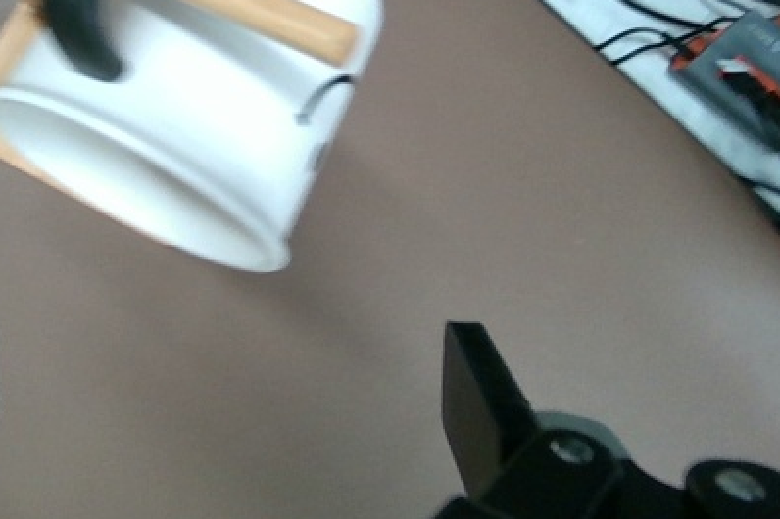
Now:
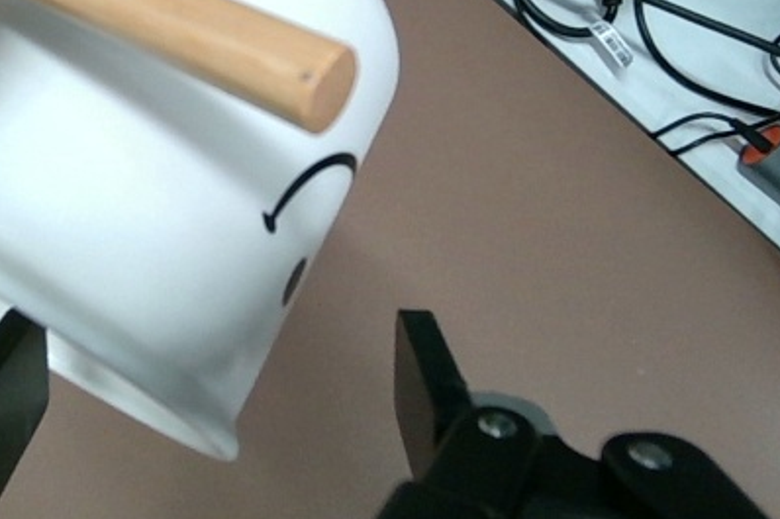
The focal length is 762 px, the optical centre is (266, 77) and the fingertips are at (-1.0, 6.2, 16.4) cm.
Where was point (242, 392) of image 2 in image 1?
[289, 222]
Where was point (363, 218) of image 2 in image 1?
[359, 126]
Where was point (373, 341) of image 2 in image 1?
[366, 228]
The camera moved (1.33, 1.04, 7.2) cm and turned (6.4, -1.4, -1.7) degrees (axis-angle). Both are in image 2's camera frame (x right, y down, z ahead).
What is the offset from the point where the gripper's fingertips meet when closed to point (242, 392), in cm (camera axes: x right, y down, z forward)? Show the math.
Same point in image 1: (289, 222)
Lens distortion: small
With the camera's turn undone = (289, 222) rotated by (-6.4, 1.4, 1.7) degrees = (303, 314)
Parallax in y = 314 − 392 = -78 px
Pixels from centre = 314 − 77 = 237 px
Depth = (focal length × move down − pixels from centre × move ahead) ÷ parallax = (762 × 1.04 − 237 × 7.2) ÷ (-78) = (792.48 − 1706.4) ÷ (-78) = -913.92 ÷ (-78) = 11.7 cm
Right of the camera = (x − centre x) × depth ÷ focal length = (242 − 266) × 11.7 ÷ 762 = -0.4 cm
Down from the camera = (y − centre y) × depth ÷ focal length = (392 − 77) × 11.7 ÷ 762 = 4.8 cm
Offset = (right, down, depth) − fingertips = (-0.4, 4.8, 11.7) − (-1.0, 6.2, 16.4) = (0.6, -1.4, -4.7) cm
Between the fingers? maybe
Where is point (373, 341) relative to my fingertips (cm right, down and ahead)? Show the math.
Same point in image 1: (366, 228)
Lens distortion: small, but there's too little parallax to triangulate reliably
Estimated depth ≈ 40.0 cm
Right of the camera = (x − centre x) × depth ÷ focal length = (373 − 266) × 40.0 ÷ 762 = 5.6 cm
Down from the camera = (y − centre y) × depth ÷ focal length = (341 − 77) × 40.0 ÷ 762 = 13.9 cm
Offset = (right, down, depth) − fingertips = (5.6, 13.9, 40.0) − (-1.0, 6.2, 16.4) = (6.6, 7.7, 23.6) cm
Between the fingers? no
